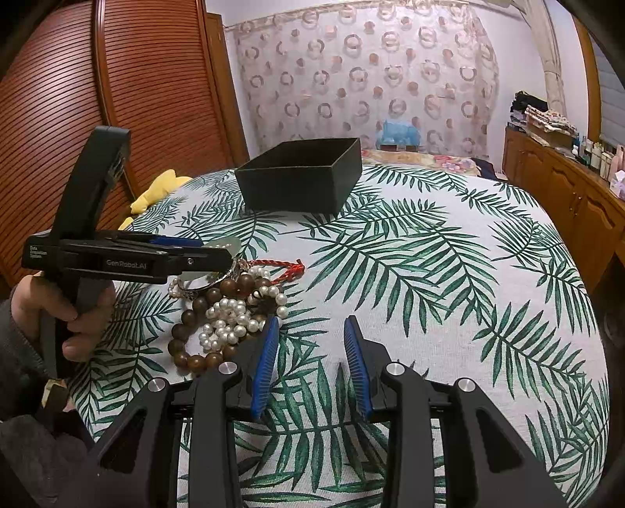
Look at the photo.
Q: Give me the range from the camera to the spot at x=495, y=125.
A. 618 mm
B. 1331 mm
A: B
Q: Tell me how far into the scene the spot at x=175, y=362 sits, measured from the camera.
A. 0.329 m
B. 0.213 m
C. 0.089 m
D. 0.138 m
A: D
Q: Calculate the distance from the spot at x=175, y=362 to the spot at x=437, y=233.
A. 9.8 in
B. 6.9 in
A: A
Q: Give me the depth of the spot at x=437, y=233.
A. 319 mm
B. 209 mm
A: B
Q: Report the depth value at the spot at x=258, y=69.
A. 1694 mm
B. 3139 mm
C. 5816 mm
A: A
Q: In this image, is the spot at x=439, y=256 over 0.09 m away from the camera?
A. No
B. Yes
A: B
